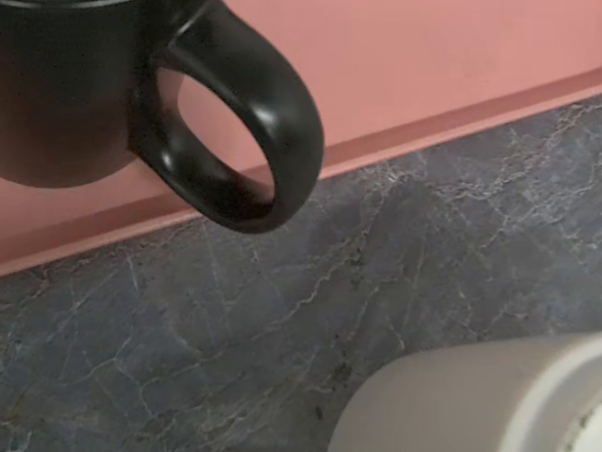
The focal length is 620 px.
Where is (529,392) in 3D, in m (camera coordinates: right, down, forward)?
(0.042, 0.029, 0.131)

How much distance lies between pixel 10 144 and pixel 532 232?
6.97 inches

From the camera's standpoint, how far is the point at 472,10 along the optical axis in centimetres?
24.4

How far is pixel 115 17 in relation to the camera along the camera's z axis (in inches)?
3.84

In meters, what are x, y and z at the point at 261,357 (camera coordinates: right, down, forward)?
(-0.013, 0.036, 0.191)

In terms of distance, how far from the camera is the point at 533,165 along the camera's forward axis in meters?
0.240

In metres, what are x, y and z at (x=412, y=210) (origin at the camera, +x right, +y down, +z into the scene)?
(0.036, -0.006, 0.219)

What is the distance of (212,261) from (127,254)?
2.6cm

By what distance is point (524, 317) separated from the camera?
0.737 ft

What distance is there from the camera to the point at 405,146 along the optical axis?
21.4 centimetres

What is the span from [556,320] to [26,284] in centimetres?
17.3

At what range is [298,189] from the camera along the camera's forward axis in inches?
5.31

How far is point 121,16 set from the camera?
98mm

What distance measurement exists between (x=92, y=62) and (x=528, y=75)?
186 mm

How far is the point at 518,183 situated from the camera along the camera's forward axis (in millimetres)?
236

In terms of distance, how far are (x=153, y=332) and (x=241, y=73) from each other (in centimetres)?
9.1

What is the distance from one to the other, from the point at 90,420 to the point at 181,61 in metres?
0.103

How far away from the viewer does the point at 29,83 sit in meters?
0.112
